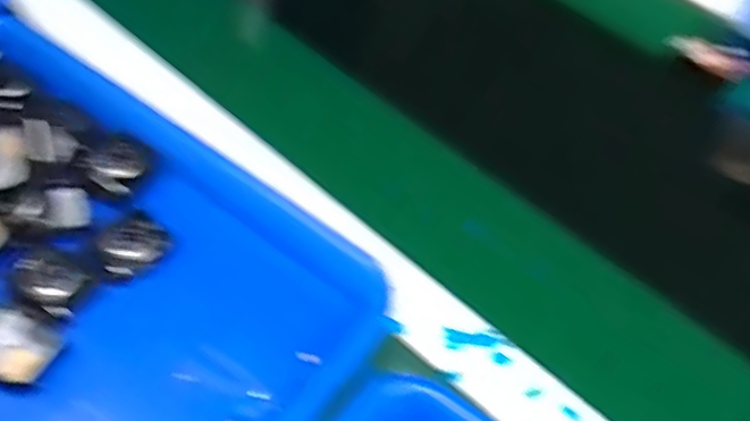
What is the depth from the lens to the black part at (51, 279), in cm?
39.5
